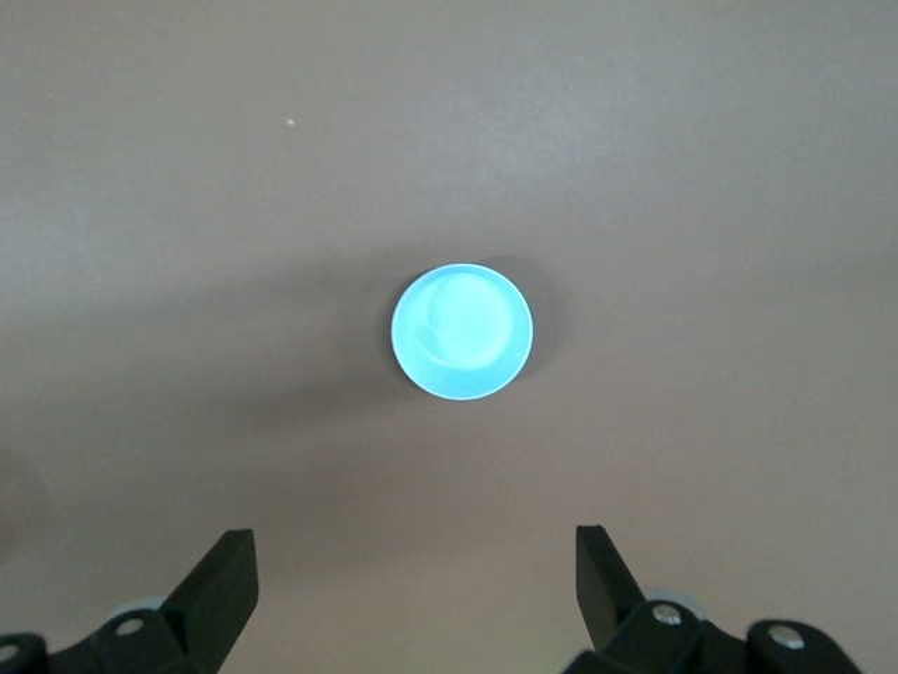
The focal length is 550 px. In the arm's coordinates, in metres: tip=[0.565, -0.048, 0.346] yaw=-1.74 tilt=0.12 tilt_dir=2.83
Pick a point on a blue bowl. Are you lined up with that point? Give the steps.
Blue bowl: pixel (463, 323)
Going straight down, the gripper lands at: (443, 315)
Error right in the image ≈ 0.019 m
Error up in the image ≈ -0.008 m
Image right, in the arm's axes = (cos(yaw), sin(yaw)) = (cos(-1.74), sin(-1.74)) = (-0.168, -0.986)
Image up, in the arm's axes = (-sin(yaw), cos(yaw)) = (0.986, -0.168)
Move = error right · image right + error up · image up = 0.019 · (-0.168, -0.986) + (-0.008) · (0.986, -0.168) = (-0.011, -0.017) m
Target = tip + move = (0.565, -0.048) + (-0.011, -0.017) = (0.554, -0.065) m
Distance to move = √((-0.011)² + (-0.017)²) = 0.02025 m
Lined up (within 0.02 m)? 0.02025 ≥ 0.02, so no
